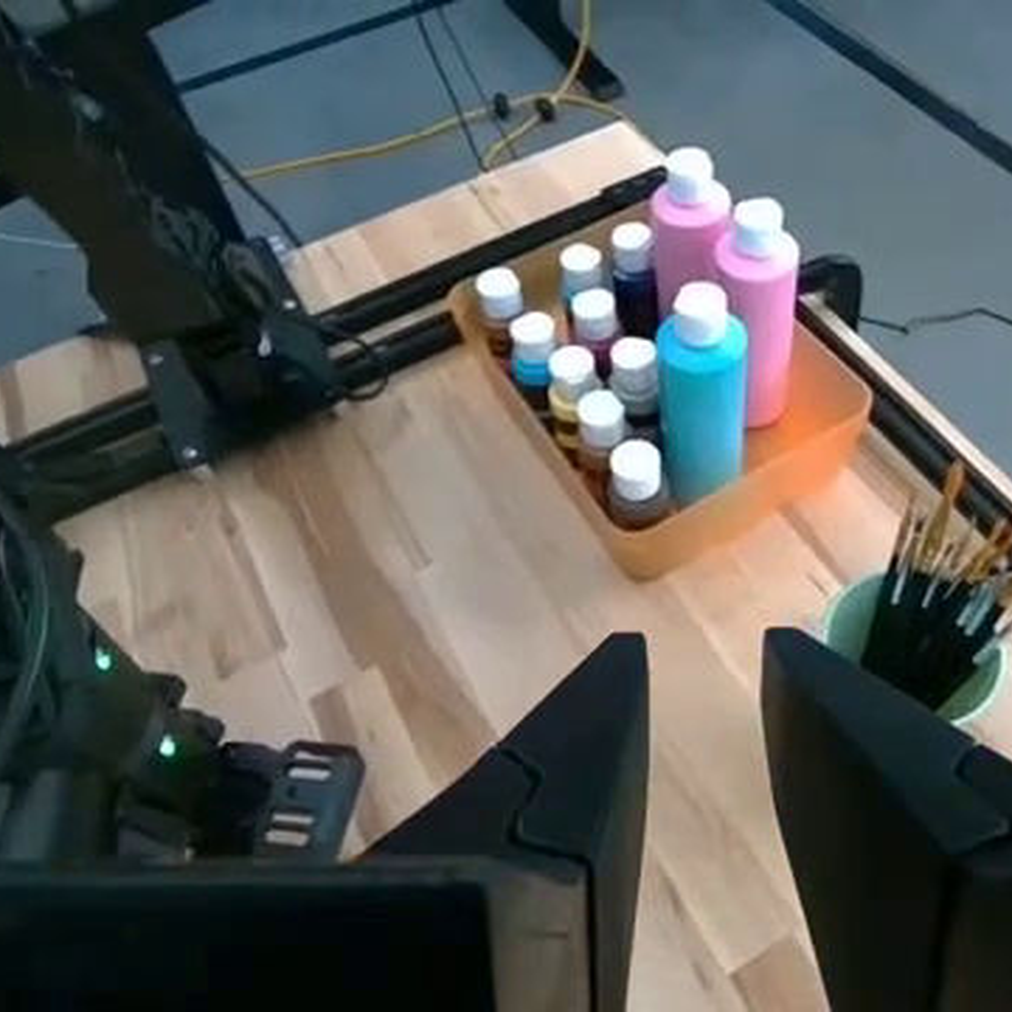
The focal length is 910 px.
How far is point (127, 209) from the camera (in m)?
0.477
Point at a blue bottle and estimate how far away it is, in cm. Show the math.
Position in the image: (704, 341)
Edge pixels: (662, 393), (743, 393)
Apparent size = 743 - 662 = 81 px
Physical size ≈ 4.6 cm
Depth = focal length * physical size / apparent size = 910 * 4.6 / 81 = 51.7 cm
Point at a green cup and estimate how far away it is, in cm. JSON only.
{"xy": [847, 619], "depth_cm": 44.4}
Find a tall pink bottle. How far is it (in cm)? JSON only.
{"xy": [760, 251], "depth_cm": 52.2}
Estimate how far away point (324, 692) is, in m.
0.541
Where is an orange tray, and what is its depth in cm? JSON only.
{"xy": [827, 392], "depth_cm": 59.4}
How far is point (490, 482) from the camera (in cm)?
62.3
